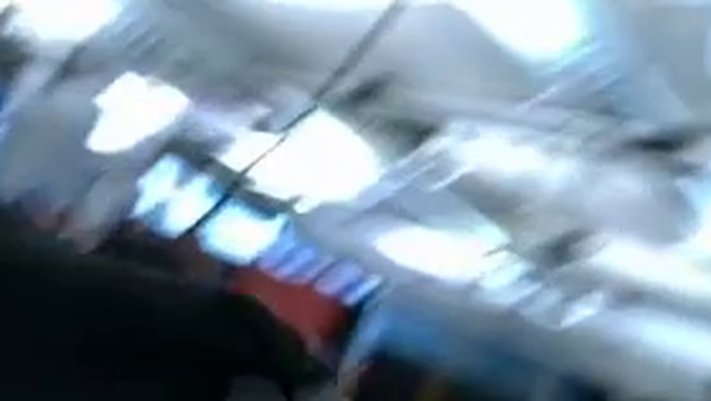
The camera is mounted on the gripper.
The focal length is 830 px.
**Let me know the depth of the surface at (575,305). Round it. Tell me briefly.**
That's 3.7 m.

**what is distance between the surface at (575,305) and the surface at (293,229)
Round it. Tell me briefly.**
Just about 1.2 m.

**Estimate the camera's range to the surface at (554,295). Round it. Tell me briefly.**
3.7 m, roughly.

